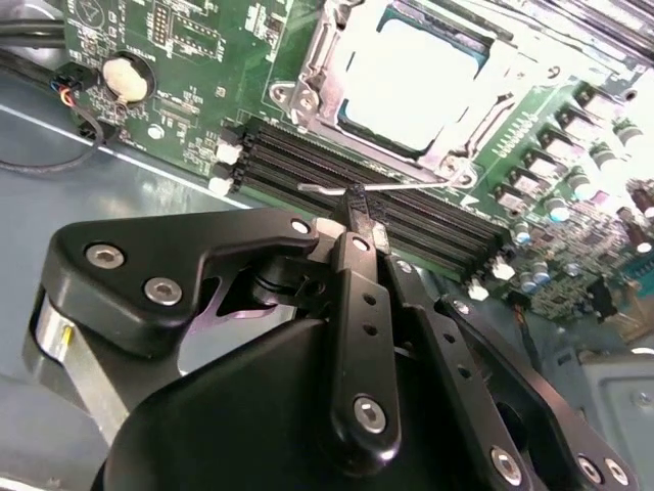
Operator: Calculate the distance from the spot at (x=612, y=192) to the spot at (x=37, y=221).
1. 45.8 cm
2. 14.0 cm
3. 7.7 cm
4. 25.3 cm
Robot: 4
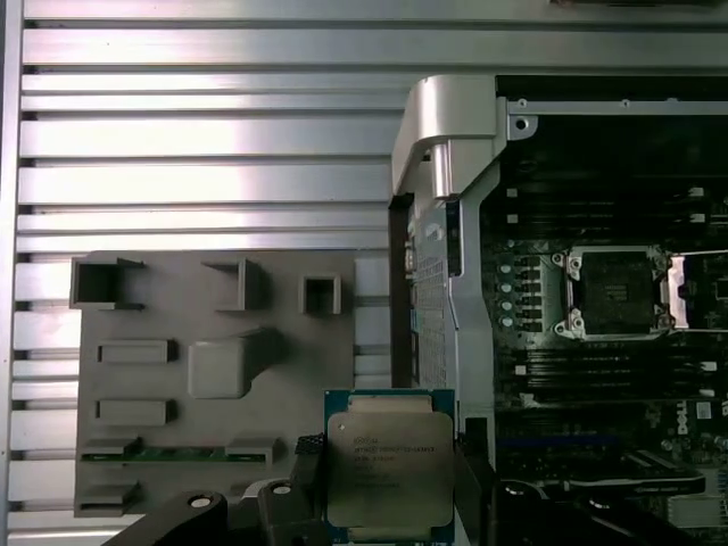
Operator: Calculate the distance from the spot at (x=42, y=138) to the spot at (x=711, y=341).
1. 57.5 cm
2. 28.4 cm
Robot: 1
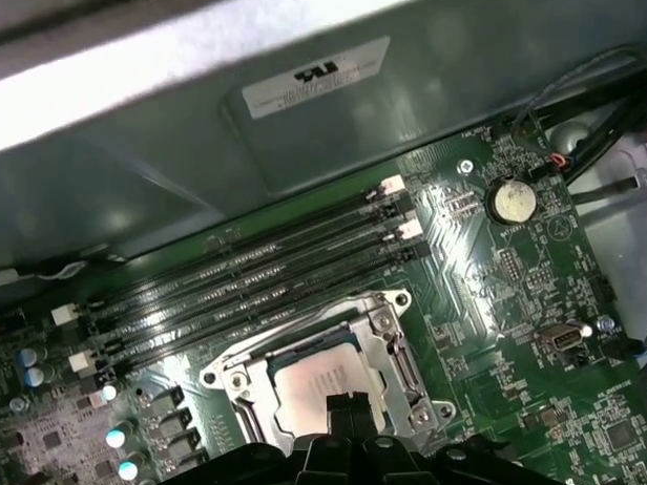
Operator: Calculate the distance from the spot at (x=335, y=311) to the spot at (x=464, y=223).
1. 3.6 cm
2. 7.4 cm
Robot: 2
